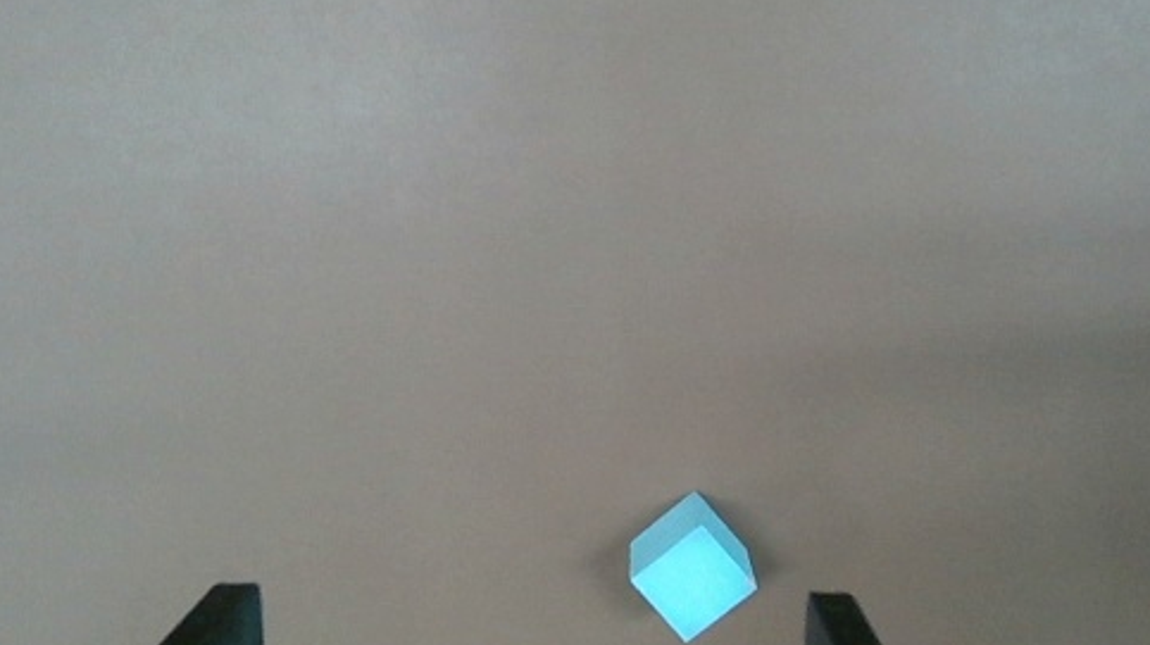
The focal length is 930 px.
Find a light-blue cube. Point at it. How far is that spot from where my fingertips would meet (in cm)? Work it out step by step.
Where the fingertips would meet: at (535, 639), depth: about 16.4 cm
Light-blue cube: at (689, 565), depth: about 60.3 cm
Forward = object depth - fingertip depth = 60.3 - 16.4 = 43.9 cm
Right of the fingertips: about 7.3 cm
Down from the fingertips: about 11.7 cm
Total distance = sqrt(forward^2 + right^2 + down^2) = sqrt(43.9^2 + 7.3^2 + 11.7^2) = 46.0 cm
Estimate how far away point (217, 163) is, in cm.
62.8
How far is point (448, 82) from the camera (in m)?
0.616
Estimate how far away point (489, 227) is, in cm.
63.1
